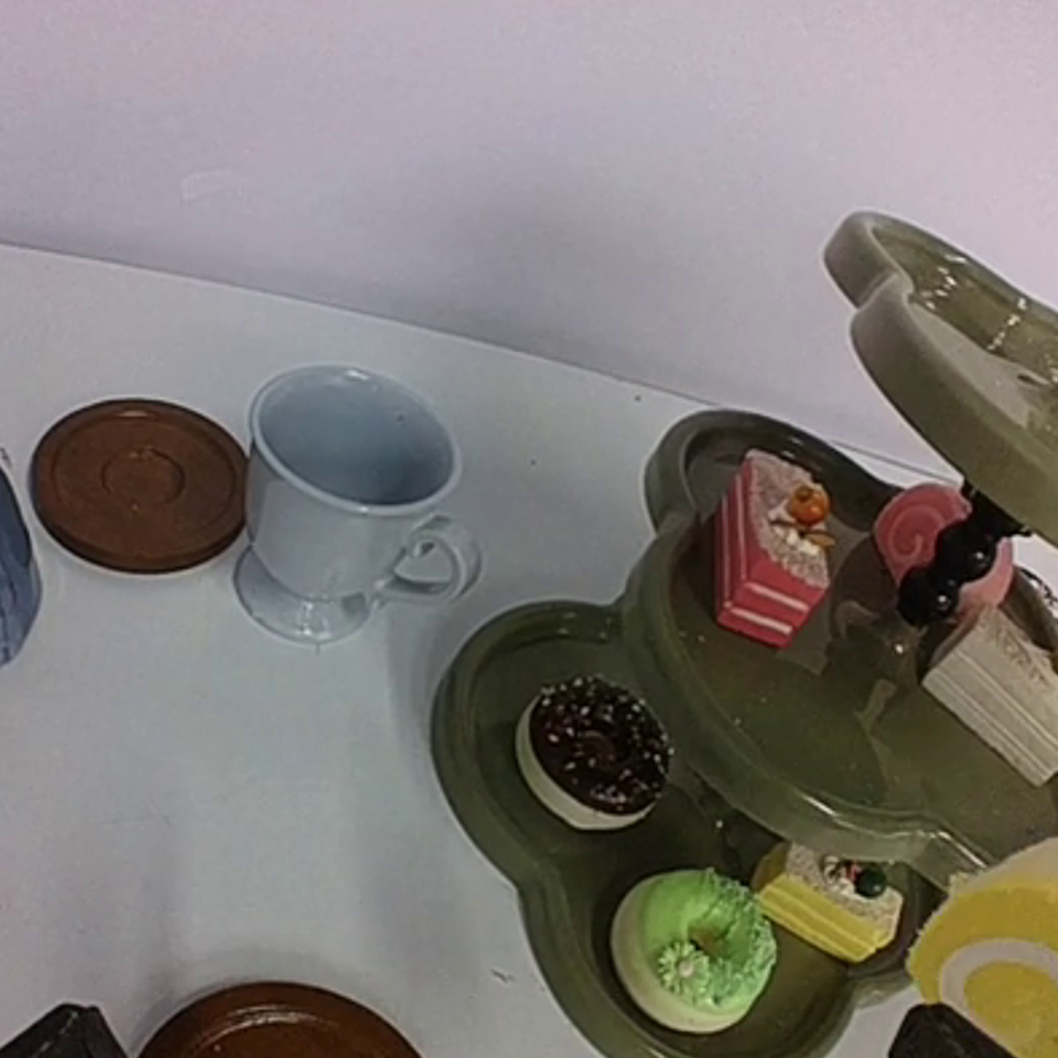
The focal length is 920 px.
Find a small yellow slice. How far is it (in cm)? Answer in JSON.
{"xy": [833, 906], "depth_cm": 36.8}
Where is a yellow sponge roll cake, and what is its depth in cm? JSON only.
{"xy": [1045, 970], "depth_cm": 12.9}
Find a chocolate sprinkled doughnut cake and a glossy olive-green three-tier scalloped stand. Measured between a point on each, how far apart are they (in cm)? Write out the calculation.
Chocolate sprinkled doughnut cake: pixel (594, 750), depth ≈ 38.0 cm
Glossy olive-green three-tier scalloped stand: pixel (473, 737), depth ≈ 38.6 cm
Gap in the image plane ≈ 5.1 cm
Depth gap = 38.6 − 38.0 = 0.6 cm
Total distance = √(gap in the image plane² + depth gap²) = √(5.1² + 0.6²) = 5.1 cm
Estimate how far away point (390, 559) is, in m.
0.364
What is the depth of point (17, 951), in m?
0.263
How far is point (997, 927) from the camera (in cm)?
13.7
